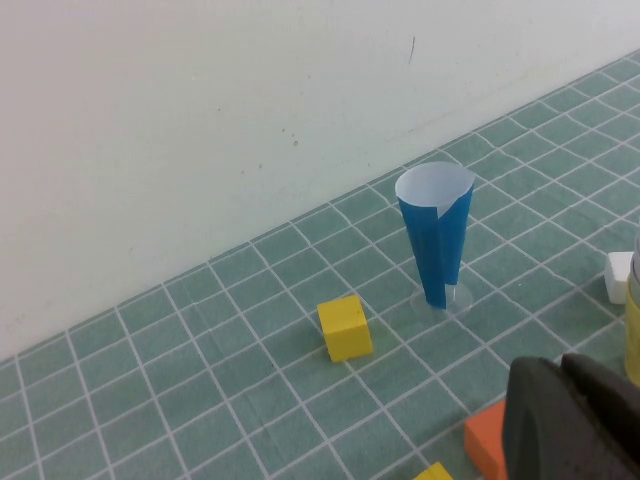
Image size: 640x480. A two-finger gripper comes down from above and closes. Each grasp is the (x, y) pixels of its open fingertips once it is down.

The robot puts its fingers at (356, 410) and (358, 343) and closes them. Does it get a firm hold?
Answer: No

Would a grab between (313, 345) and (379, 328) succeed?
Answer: Yes

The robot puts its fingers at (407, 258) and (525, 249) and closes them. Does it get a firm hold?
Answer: No

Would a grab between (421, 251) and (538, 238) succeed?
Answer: No

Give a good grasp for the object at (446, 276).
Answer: [[384, 218], [490, 208]]

